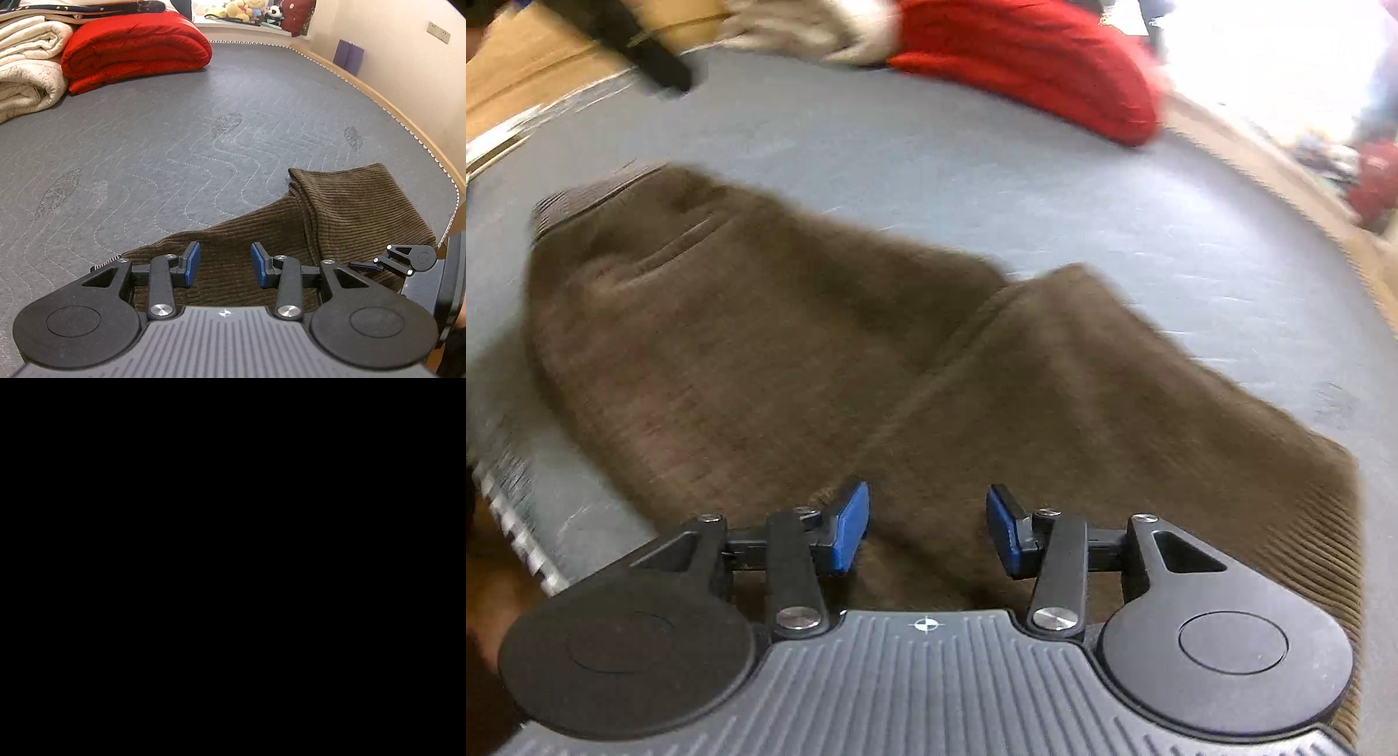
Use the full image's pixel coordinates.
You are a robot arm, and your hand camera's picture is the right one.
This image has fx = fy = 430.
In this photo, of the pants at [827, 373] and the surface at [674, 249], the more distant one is the surface at [674, 249].
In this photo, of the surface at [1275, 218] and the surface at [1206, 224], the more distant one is the surface at [1275, 218].
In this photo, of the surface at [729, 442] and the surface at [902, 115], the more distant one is the surface at [902, 115].
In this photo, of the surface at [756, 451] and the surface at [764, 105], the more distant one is the surface at [764, 105].
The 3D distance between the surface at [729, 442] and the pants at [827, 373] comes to 2 inches.
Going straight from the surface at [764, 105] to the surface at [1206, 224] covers 28 inches.
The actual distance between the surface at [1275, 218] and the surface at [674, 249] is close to 47 inches.
